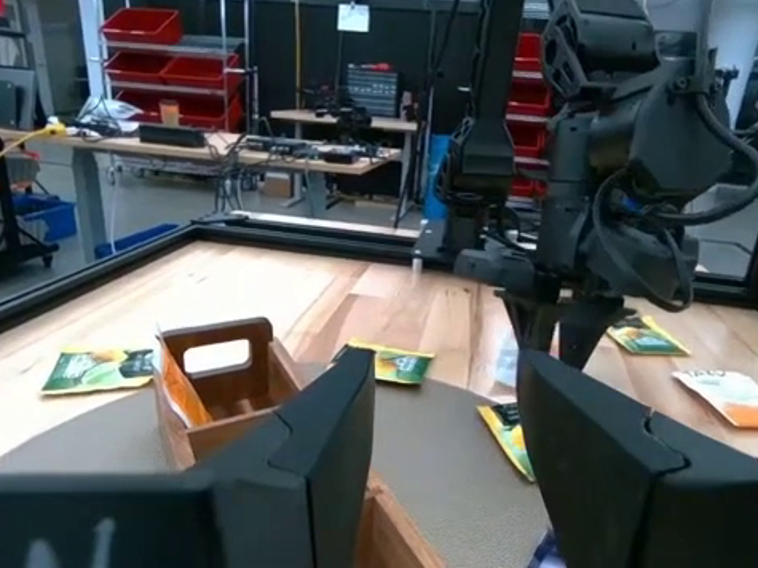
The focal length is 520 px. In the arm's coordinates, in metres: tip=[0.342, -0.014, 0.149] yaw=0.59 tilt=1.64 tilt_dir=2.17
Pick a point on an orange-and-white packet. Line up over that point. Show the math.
Orange-and-white packet: at (728, 390)
Spot straight below the gripper: below the image
Error right in the image ~ 0.273 m
Error up in the image ~ 0.284 m
Image right, in the arm's axes = (cos(yaw), sin(yaw)) = (cos(0.59), sin(0.59)) = (0.831, 0.556)
Image up, in the arm's axes = (-sin(yaw), cos(yaw)) = (-0.556, 0.831)
Move = error right * image right + error up * image up = 0.273 * (0.831, 0.556) + 0.284 * (-0.556, 0.831) = (0.069, 0.388) m
Goal = tip + move = (0.342, -0.014) + (0.069, 0.388) = (0.411, 0.374) m
Distance to move = sqrt(0.069**2 + 0.388**2) = 0.394 m
Lined up already (within 0.02 m)? 0.394 >= 0.02, so no
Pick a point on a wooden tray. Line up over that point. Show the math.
Wooden tray: at (243, 391)
Spot straight below the gripper: below the image
Error right in the image ~ -0.101 m
Error up in the image ~ 0.206 m
Image right, in the arm's axes = (cos(yaw), sin(yaw)) = (cos(0.59), sin(0.59)) = (0.831, 0.556)
Image up, in the arm's axes = (-sin(yaw), cos(yaw)) = (-0.556, 0.831)
Move = error right * image right + error up * image up = -0.101 * (0.831, 0.556) + 0.206 * (-0.556, 0.831) = (-0.198, 0.115) m
Goal = tip + move = (0.342, -0.014) + (-0.198, 0.115) = (0.144, 0.101) m
Distance to move = sqrt((-0.198)**2 + 0.115**2) = 0.229 m
Lined up already (within 0.02 m)? 0.229 >= 0.02, so no
